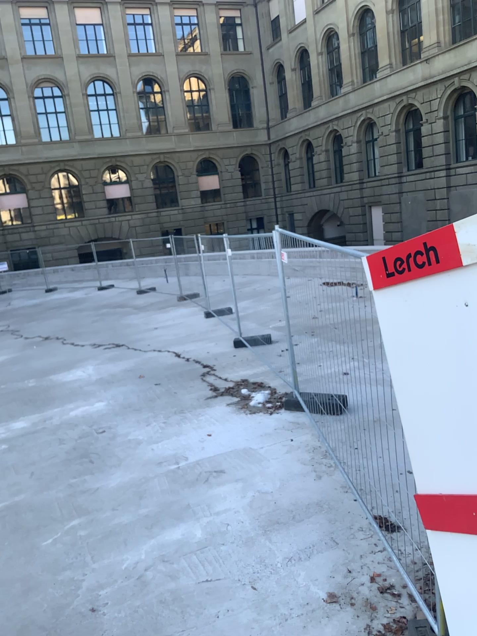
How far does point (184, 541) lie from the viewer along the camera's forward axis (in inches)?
147

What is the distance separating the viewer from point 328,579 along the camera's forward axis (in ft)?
10.7

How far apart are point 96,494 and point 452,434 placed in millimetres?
3380

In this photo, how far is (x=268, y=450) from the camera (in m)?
4.89

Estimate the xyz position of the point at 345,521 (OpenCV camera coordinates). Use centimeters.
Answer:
(77, 150, 379)

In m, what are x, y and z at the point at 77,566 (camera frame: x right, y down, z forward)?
(-1.09, 1.74, 3.62)

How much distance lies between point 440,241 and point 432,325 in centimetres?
32

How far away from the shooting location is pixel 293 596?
316 cm

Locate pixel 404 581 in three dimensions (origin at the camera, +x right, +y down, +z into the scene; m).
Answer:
(0.99, 1.60, 3.15)

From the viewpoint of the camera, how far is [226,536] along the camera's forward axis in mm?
3746

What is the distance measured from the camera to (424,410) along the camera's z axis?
6.72 feet

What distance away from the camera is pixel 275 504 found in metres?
4.06

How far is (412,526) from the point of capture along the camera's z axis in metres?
3.65

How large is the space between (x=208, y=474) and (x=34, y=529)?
143 centimetres

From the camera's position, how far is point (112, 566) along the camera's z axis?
3574 millimetres
